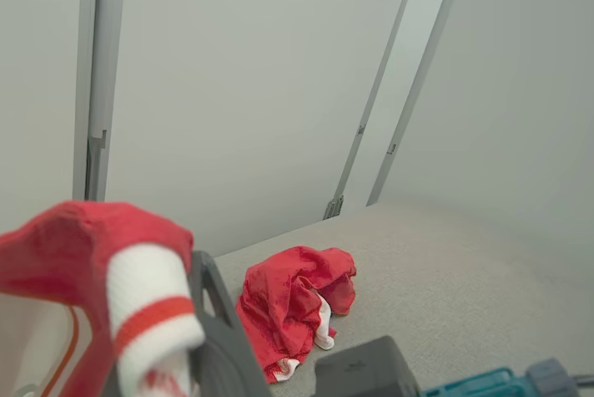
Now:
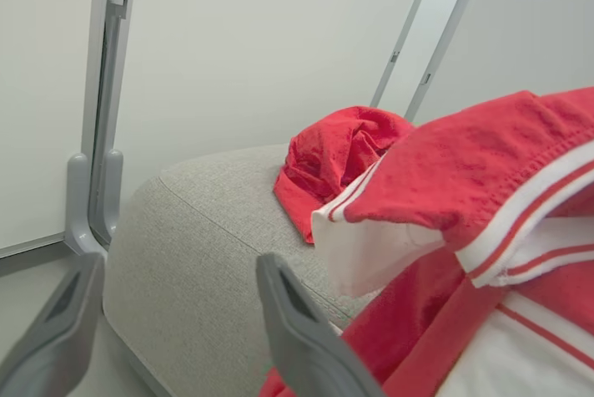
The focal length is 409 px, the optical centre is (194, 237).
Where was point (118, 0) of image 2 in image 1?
[97, 134]
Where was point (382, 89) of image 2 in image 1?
[352, 159]
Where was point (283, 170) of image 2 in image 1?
[240, 301]
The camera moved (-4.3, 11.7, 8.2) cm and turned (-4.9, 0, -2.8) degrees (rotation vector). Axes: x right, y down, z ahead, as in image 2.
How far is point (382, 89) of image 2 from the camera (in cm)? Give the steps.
Same point in image 1: (352, 159)
Lens distortion: small
With the camera's turn undone = (352, 159) rotated by (4.9, 0, 2.8) degrees = (360, 130)
Parallax in y = 130 - 89 = 41 px
Pixels from centre = 130 - 237 = -107 px
Depth = (focal length * move down - pixels from centre * move ahead) / parallax = (409 * 11.7 - (-107) * 8.2) / 41 = (4785.3 - (-877.4)) / 41 = 5662.7 / 41 = 138.1 cm
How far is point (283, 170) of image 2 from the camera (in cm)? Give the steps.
Same point in image 1: (240, 301)
Lens distortion: small
With the camera's turn undone = (240, 301) rotated by (4.9, 0, 2.8) degrees = (237, 268)
Parallax in y = 268 - 170 = 98 px
Pixels from centre = 268 - 237 = 31 px
Depth = (focal length * move down - pixels from centre * move ahead) / parallax = (409 * 11.7 - 31 * 8.2) / 98 = (4785.3 - 254.2) / 98 = 4531.1 / 98 = 46.2 cm
